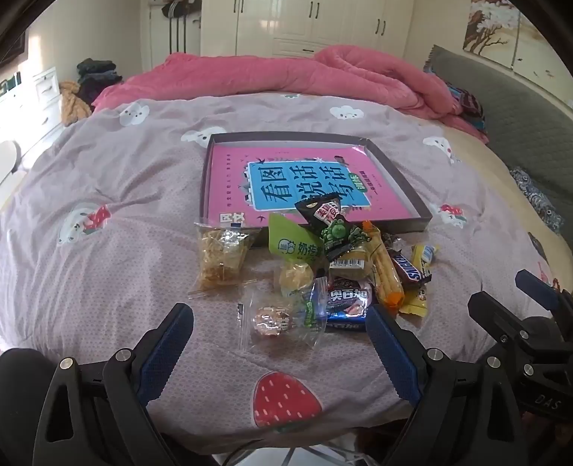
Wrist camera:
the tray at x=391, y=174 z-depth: 365 millimetres.
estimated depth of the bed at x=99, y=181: 283 millimetres.
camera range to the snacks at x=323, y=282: 212 millimetres.
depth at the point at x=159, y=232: 224 millimetres.
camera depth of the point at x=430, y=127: 583 millimetres.
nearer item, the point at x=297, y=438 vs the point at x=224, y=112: The point at x=297, y=438.
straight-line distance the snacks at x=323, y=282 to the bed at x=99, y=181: 375 millimetres.
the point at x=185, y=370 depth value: 155 millimetres.
